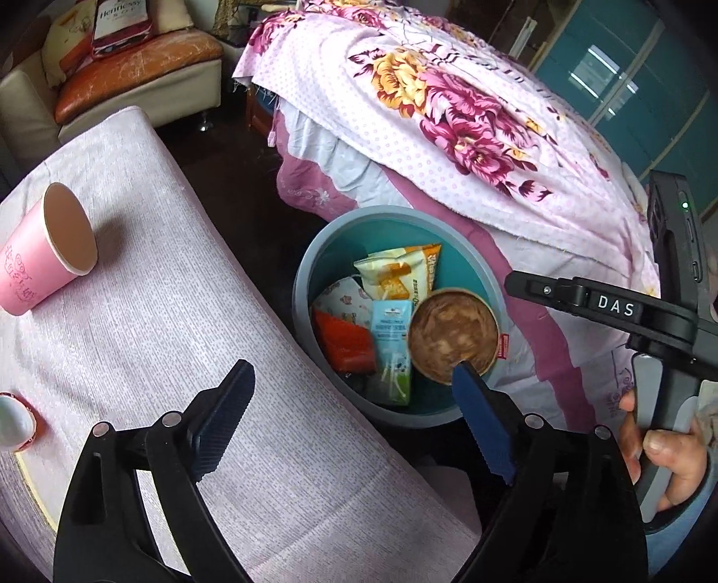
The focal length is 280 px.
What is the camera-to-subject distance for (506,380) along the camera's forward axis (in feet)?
1.239

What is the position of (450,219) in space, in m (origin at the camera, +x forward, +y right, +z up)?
(0.331, 0.128, 0.093)

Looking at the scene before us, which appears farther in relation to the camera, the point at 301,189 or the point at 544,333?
the point at 301,189

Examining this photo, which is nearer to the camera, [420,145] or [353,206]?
[420,145]

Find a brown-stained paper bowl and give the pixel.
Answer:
[453,337]

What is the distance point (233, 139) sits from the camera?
943 millimetres

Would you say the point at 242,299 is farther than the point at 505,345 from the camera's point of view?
No

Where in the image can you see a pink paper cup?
(45, 256)

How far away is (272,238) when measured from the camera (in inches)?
32.32

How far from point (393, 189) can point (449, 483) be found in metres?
0.400

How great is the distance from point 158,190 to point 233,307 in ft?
0.430

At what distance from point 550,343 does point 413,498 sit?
29.1 centimetres

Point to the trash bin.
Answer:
(310,287)

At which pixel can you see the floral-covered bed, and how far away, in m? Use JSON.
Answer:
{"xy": [449, 112], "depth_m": 0.257}

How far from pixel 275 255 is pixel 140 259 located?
2.178 ft

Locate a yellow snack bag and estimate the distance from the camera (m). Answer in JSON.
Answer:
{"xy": [400, 274], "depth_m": 0.341}

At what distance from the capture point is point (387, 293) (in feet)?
1.169

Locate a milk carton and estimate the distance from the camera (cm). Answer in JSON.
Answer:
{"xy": [391, 341], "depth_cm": 30.2}

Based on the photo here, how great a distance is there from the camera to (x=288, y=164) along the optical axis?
514mm

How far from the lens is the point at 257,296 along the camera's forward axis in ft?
0.567

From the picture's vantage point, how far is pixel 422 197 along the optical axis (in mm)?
350

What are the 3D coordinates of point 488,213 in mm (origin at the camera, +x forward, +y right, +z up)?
(276, 156, 89)

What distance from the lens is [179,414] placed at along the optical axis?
0.228 ft
